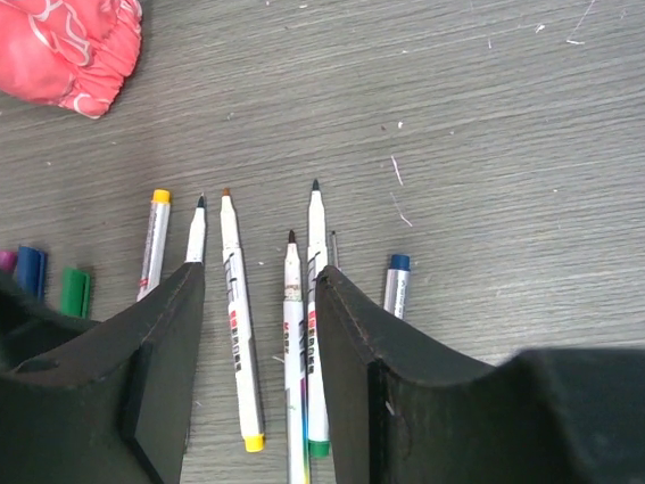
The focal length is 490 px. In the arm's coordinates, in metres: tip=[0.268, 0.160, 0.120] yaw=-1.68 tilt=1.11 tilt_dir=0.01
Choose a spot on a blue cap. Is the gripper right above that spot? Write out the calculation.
Blue cap: at (400, 261)
Going straight down, the gripper lands at: (309, 298)
Offset right in the image ≈ 0.046 m
Offset up in the image ≈ 0.016 m
Image right, in the arm's axes = (cos(yaw), sin(yaw)) = (cos(-1.68), sin(-1.68)) = (-0.109, -0.994)
Image up, in the arm's axes = (-sin(yaw), cos(yaw)) = (0.994, -0.109)
Move = offset right * image right + offset up * image up = 0.046 * (-0.109, -0.994) + 0.016 * (0.994, -0.109) = (0.011, -0.047) m
Target = tip + move = (0.268, 0.160) + (0.011, -0.047) = (0.279, 0.113) m
Length of the move = sqrt(0.011^2 + (-0.047)^2) = 0.048 m
Lined up (within 0.02 m)? 0.048 >= 0.02, so no
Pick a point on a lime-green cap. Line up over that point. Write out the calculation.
Lime-green cap: at (316, 446)
Going straight down, the gripper lands at: (309, 298)
Offset right in the image ≈ 0.003 m
Offset up in the image ≈ -0.069 m
Image right, in the arm's axes = (cos(yaw), sin(yaw)) = (cos(-1.68), sin(-1.68)) = (-0.109, -0.994)
Image up, in the arm's axes = (-sin(yaw), cos(yaw)) = (0.994, -0.109)
Move = offset right * image right + offset up * image up = 0.003 * (-0.109, -0.994) + (-0.069) * (0.994, -0.109) = (-0.069, 0.005) m
Target = tip + move = (0.268, 0.160) + (-0.069, 0.005) = (0.199, 0.165) m
Length of the move = sqrt((-0.069)^2 + 0.005^2) = 0.069 m
Lined up before moving (within 0.02 m)? 0.069 >= 0.02, so no
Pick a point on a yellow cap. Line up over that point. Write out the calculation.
Yellow cap: at (253, 441)
Going straight down, the gripper lands at: (309, 298)
Offset right in the image ≈ -0.028 m
Offset up in the image ≈ -0.068 m
Image right, in the arm's axes = (cos(yaw), sin(yaw)) = (cos(-1.68), sin(-1.68)) = (-0.109, -0.994)
Image up, in the arm's axes = (-sin(yaw), cos(yaw)) = (0.994, -0.109)
Move = offset right * image right + offset up * image up = -0.028 * (-0.109, -0.994) + (-0.068) * (0.994, -0.109) = (-0.065, 0.035) m
Target = tip + move = (0.268, 0.160) + (-0.065, 0.035) = (0.203, 0.195) m
Length of the move = sqrt((-0.065)^2 + 0.035^2) = 0.074 m
Lined up before moving (within 0.02 m)? 0.074 >= 0.02, so no
